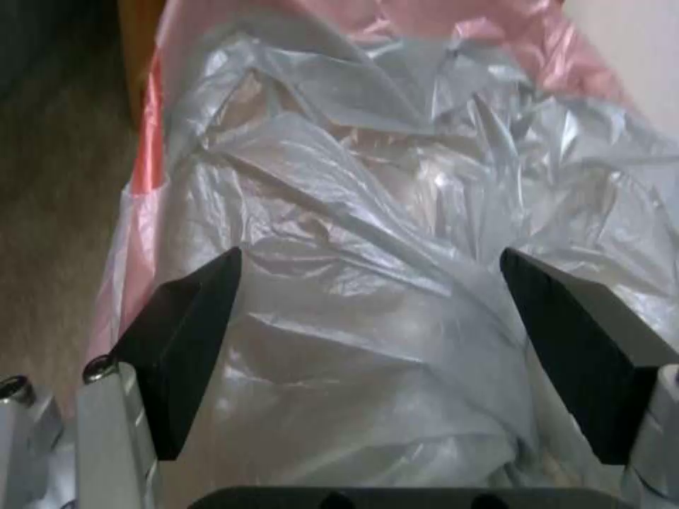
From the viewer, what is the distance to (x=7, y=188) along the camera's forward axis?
0.364m

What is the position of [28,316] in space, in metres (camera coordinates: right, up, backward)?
(-0.320, -0.048, -0.350)

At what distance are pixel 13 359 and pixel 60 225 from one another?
0.108 metres

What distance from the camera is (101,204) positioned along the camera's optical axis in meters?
0.392

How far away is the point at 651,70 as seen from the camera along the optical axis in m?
0.636

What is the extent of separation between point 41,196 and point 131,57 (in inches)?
6.01

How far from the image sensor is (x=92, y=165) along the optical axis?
1.334ft

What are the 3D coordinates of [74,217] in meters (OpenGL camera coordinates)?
(-0.293, 0.030, -0.376)

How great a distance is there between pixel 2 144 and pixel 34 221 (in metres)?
0.095

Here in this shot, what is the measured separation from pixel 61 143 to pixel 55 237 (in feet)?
0.324

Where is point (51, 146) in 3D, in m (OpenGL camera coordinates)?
(-0.340, 0.095, -0.401)

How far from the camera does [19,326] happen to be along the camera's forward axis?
1.140ft

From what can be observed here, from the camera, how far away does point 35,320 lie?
350mm

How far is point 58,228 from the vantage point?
368mm

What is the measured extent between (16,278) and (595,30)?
0.888 metres

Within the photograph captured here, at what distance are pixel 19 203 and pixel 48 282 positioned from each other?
0.074 meters

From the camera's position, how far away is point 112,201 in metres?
0.399

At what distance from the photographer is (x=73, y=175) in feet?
1.290
